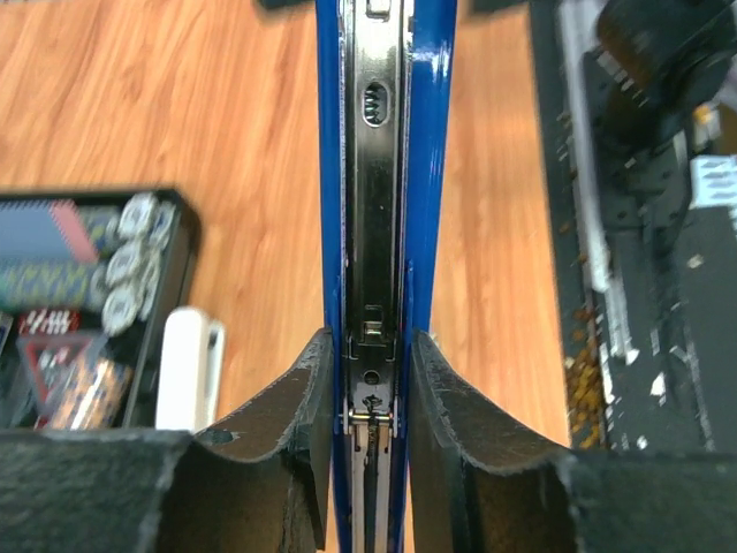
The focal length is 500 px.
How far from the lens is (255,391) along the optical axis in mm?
388

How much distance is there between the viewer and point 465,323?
1.277 ft

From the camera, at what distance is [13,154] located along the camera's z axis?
0.530 meters

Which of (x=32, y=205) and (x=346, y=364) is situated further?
(x=32, y=205)

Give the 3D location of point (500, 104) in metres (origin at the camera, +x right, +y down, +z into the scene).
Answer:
(0.127, -0.165, 0.475)

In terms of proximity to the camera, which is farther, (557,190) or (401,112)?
(557,190)

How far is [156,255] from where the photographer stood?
0.411 meters

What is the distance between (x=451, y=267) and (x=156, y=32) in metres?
0.456

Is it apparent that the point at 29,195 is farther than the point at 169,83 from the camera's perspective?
No

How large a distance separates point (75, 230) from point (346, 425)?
15.72 inches

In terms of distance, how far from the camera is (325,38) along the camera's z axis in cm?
10.8

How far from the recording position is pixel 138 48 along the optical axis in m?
0.576

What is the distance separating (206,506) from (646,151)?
1.549ft

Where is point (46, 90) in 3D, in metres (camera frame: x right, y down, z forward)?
(-0.364, -0.210, 0.566)

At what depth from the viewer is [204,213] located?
1.528 ft

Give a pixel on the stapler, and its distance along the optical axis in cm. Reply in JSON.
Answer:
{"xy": [423, 173], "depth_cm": 12.4}

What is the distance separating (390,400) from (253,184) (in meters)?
0.412

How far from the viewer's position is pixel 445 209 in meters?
0.435
